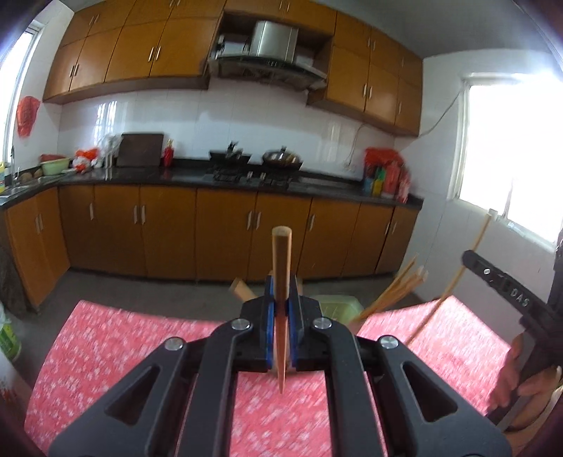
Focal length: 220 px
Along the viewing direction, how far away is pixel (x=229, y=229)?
Roughly 139.4cm.
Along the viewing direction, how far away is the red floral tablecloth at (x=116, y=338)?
Roughly 29.9cm.
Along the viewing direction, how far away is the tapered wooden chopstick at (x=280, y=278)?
Roughly 9.1cm.
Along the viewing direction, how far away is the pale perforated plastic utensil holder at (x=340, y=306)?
Roughly 34.3cm.
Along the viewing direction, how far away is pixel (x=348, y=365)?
Roughly 5.4cm.
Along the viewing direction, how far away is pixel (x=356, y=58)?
Roughly 132.4cm.
